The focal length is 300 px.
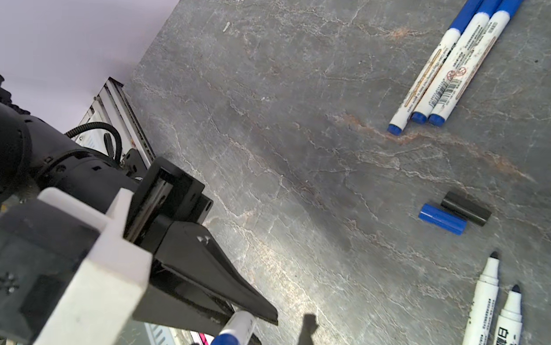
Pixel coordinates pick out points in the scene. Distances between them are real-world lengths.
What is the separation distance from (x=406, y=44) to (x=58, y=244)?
1.161 feet

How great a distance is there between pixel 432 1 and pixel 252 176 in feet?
0.86

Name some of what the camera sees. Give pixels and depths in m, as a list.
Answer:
- loose blue cap (442, 219): 0.266 m
- loose black cap (466, 208): 0.261 m

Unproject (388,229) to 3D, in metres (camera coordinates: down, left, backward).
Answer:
(0.052, -0.108, -0.294)

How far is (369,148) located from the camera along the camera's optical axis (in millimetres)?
324

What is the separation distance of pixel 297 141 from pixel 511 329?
24.8 cm

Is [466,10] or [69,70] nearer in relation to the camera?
[466,10]

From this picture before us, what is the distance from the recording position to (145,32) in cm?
61.2

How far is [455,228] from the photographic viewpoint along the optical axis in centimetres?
26.2

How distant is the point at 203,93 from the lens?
1.556 ft

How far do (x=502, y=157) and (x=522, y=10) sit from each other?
128 mm

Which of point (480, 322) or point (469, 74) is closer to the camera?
point (480, 322)

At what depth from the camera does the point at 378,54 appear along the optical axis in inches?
13.66

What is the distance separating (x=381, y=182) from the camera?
1.014ft

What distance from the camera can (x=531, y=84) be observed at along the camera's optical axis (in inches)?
10.78

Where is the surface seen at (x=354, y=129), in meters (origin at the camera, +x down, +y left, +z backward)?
(-0.043, -0.084, -0.337)

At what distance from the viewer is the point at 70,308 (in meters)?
0.08

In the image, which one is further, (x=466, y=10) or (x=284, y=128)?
(x=284, y=128)
